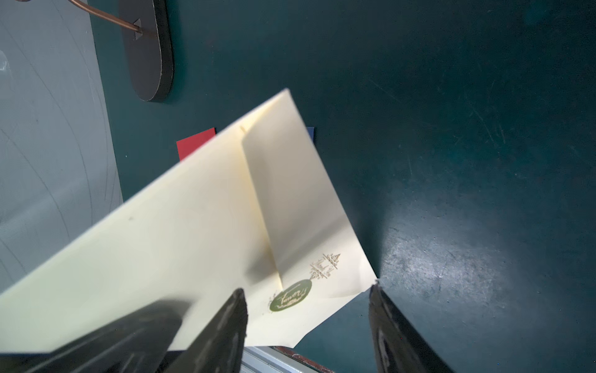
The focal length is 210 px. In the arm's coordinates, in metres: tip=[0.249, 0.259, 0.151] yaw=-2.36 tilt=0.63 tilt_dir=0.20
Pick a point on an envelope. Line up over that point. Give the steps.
Envelope: pixel (241, 219)
Going straight down, the gripper lands at: (343, 257)
Gap right in the picture ≈ -0.016 m
Gap up in the picture ≈ 0.039 m
Picture right, in the arm's axes = (cos(yaw), sin(yaw)) = (cos(-2.36), sin(-2.36)) = (-0.710, -0.704)
Picture up, in the arm's axes = (-sin(yaw), cos(yaw)) = (0.704, -0.710)
Move = gap right × picture right + gap up × picture up = -0.016 × (-0.710, -0.704) + 0.039 × (0.704, -0.710) = (0.039, -0.016) m
Target = tip + move = (0.249, 0.259) + (0.039, -0.016) = (0.288, 0.243) m
Distance to move = √(0.039² + (-0.016)²) = 0.042 m
Lined up already (within 0.02 m)? 0.042 ≥ 0.02, so no
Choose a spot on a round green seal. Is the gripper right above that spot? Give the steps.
Round green seal: pixel (290, 297)
Going straight down, the gripper lands at: (343, 257)
Gap right in the picture ≈ -0.030 m
Gap up in the picture ≈ -0.026 m
Picture right, in the arm's axes = (cos(yaw), sin(yaw)) = (cos(-2.36), sin(-2.36)) = (-0.710, -0.704)
Picture up, in the arm's axes = (-sin(yaw), cos(yaw)) = (0.704, -0.710)
Move = gap right × picture right + gap up × picture up = -0.030 × (-0.710, -0.704) + (-0.026) × (0.704, -0.710) = (0.003, 0.040) m
Target = tip + move = (0.249, 0.259) + (0.003, 0.040) = (0.252, 0.299) m
Distance to move = √(0.003² + 0.040²) = 0.040 m
Lined up (within 0.02 m)? 0.040 ≥ 0.02, so no
